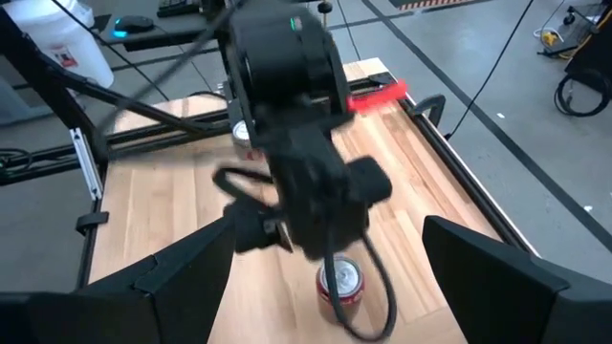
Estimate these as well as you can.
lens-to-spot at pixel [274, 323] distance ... 0.48 m
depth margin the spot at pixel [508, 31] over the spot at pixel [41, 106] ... 0.53 m
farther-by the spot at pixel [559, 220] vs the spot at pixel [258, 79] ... 1.28 m
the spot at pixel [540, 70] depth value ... 2.32 m
